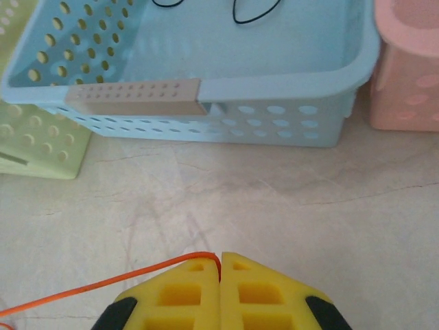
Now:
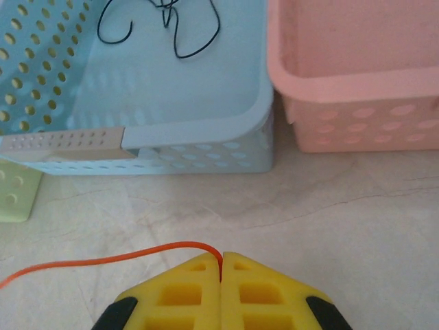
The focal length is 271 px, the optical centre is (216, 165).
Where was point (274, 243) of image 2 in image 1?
[334, 222]
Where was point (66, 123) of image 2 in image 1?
hidden
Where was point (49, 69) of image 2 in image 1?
[104, 28]
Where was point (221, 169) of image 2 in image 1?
[281, 140]
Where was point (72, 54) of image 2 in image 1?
[126, 16]
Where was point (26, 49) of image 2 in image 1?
[85, 5]
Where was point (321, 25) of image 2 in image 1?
out of view
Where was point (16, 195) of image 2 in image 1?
[67, 152]
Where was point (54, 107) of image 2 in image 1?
[107, 68]
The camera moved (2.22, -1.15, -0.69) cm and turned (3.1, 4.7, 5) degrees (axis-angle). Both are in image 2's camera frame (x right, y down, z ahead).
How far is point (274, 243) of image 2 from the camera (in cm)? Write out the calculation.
Same point in image 1: (334, 222)
Lens distortion: small
Corrected for the turn = (334, 222) rotated by (-3.1, -4.7, -5) degrees = (315, 226)
Shift in x = 315 − 274 = 41 px
Pixels from centre = 315 − 216 = 99 px
Depth = (focal length × move right − pixels from centre × move ahead) ÷ shift = (271 × 2.22 − 99 × (-0.69)) ÷ 41 = (601.62 − (-68.31)) ÷ 41 = 669.93 ÷ 41 = 16.3 cm
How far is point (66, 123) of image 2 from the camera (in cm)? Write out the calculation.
Same point in image 1: hidden, so can't triangulate
Depth ≈ 25.1 cm
